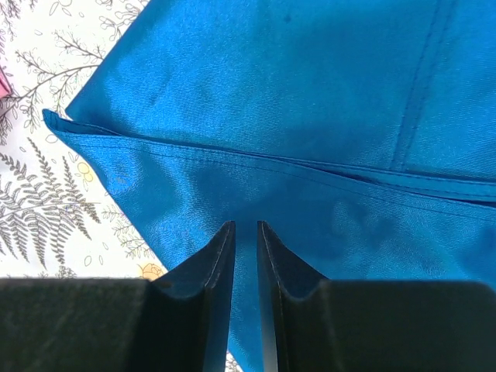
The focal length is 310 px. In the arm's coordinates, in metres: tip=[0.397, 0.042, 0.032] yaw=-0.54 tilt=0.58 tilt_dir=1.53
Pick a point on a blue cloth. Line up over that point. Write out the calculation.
Blue cloth: pixel (335, 120)
Going straight down, the gripper lands at: (248, 223)
Offset right in the picture ≈ 0.036 m
Offset up in the picture ≈ 0.052 m
Picture right, in the arm's axes = (cos(yaw), sin(yaw)) = (cos(-0.54), sin(-0.54)) = (0.858, -0.514)
Picture up, in the arm's axes = (-sin(yaw), cos(yaw)) = (0.514, 0.858)
Move = offset right × picture right + offset up × picture up = 0.036 × (0.858, -0.514) + 0.052 × (0.514, 0.858) = (0.058, 0.026) m
New position = tip + move = (0.397, 0.042) + (0.058, 0.026) = (0.455, 0.068) m
Distance to move = √(0.058² + 0.026²) = 0.064 m
Lined up to begin with (within 0.02 m)? 0.064 ≥ 0.02, so no
